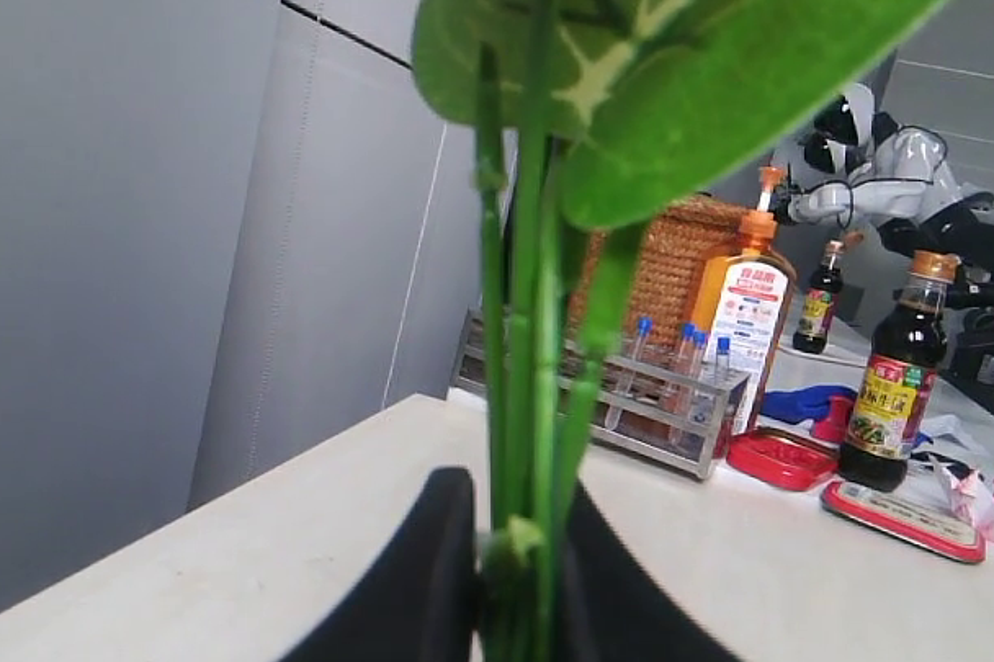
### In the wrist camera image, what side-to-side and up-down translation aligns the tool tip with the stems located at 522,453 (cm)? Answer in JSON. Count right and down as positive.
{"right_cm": 0.2, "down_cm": -2.2}

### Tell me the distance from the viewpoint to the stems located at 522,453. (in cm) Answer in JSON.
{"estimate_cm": 9.9}

